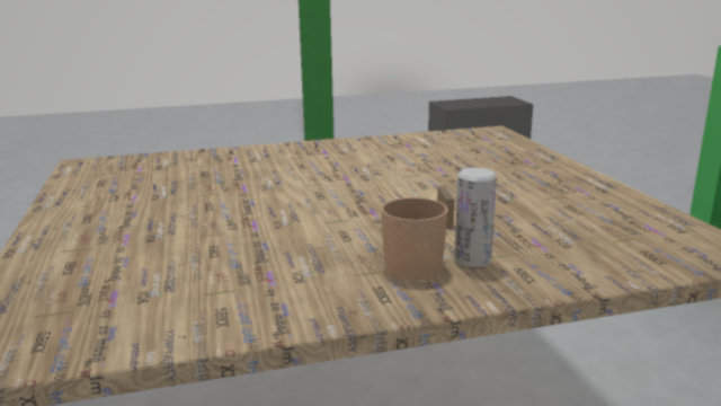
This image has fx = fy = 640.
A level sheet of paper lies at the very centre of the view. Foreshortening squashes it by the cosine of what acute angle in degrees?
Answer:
about 70°
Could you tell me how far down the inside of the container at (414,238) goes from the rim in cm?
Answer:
about 8 centimeters
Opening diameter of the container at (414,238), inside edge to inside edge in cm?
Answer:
about 8 centimeters
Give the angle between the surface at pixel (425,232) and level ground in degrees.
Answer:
about 88°
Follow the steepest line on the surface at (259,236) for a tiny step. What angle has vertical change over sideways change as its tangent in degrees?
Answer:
about 0°
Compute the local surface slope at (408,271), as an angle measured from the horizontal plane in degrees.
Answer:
about 86°
